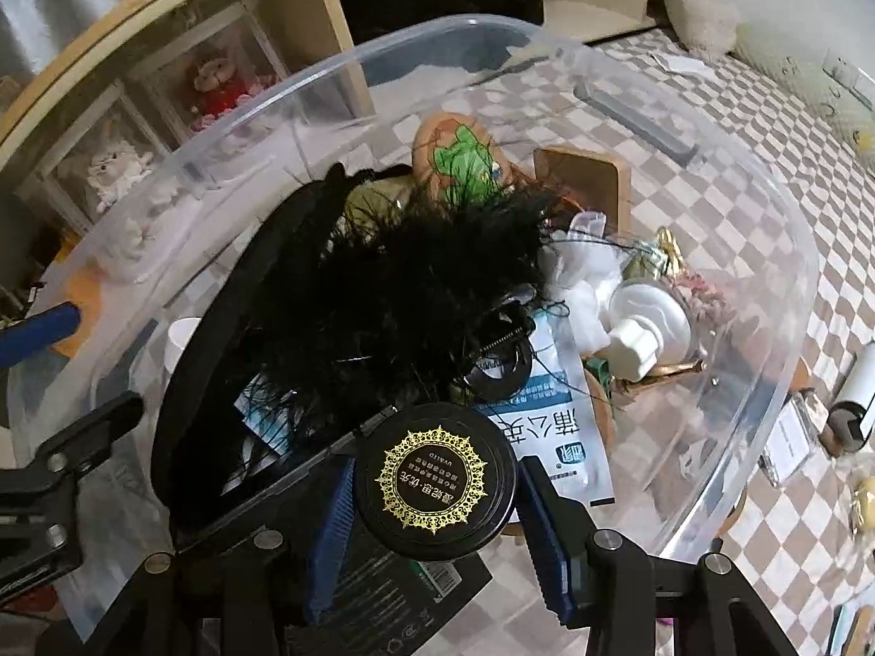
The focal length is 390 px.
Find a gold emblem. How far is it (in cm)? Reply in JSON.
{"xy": [434, 485], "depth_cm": 10.6}
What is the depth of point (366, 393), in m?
0.149
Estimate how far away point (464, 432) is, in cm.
11.4
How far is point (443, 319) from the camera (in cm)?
14.7
